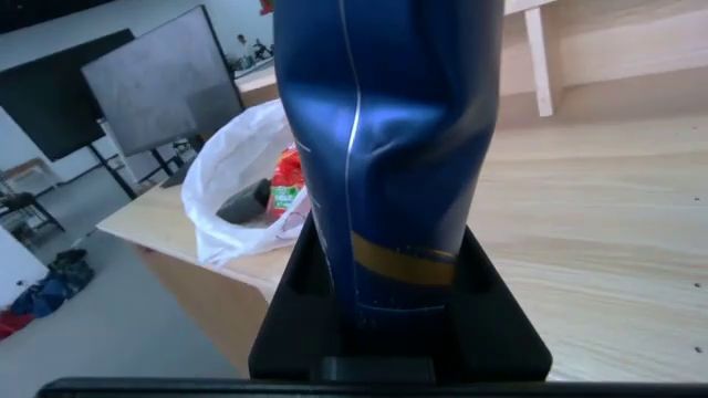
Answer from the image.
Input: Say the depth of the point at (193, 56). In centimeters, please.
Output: About 93.5 centimeters
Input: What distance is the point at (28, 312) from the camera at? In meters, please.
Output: About 2.569 meters
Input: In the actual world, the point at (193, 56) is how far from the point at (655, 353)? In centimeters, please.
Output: About 104.5 centimeters
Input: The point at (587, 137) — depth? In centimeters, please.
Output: About 44.4 centimeters
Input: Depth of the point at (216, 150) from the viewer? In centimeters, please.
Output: About 62.4 centimeters
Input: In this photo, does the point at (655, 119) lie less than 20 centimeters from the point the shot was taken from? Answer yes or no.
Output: No
